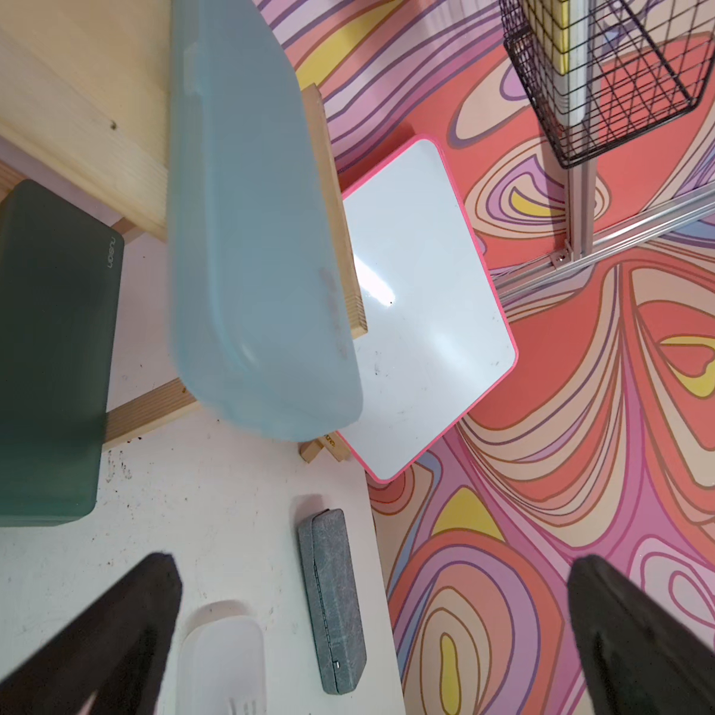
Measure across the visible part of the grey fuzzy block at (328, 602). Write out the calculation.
Physical size ~ 5.7 cm
Opposite edges: (308, 606), (357, 598)
Size in the image = sqrt((357 - 308)**2 + (606 - 598)**2) = 50 px
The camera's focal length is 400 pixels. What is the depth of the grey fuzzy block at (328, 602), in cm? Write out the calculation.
Depth = focal length * physical size / size in the image = 400 * 5.7 / 50 = 45.6 cm
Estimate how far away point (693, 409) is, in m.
0.551
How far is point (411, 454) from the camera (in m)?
0.583
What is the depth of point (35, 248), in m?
0.246
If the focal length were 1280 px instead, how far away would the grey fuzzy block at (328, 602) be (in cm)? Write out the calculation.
Depth = focal length * physical size / size in the image = 1280 * 5.7 / 50 = 145.9 cm
